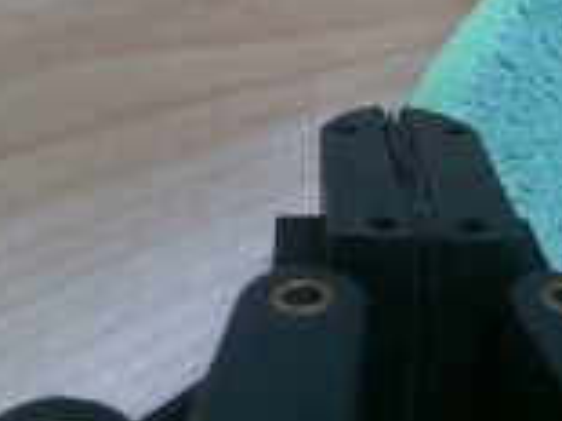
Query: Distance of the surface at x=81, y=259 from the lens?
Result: 11 cm
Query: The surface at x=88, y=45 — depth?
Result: 13 cm
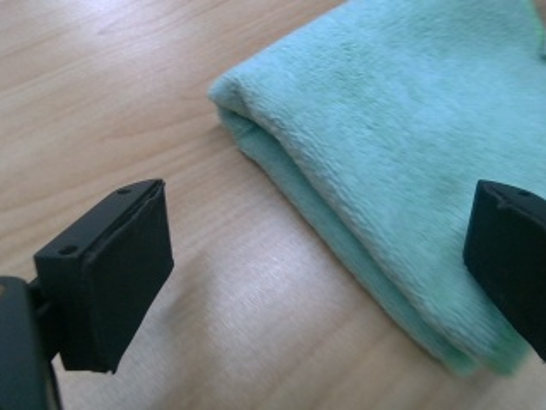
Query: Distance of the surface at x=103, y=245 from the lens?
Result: 7 cm
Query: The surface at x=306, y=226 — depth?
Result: 13 cm
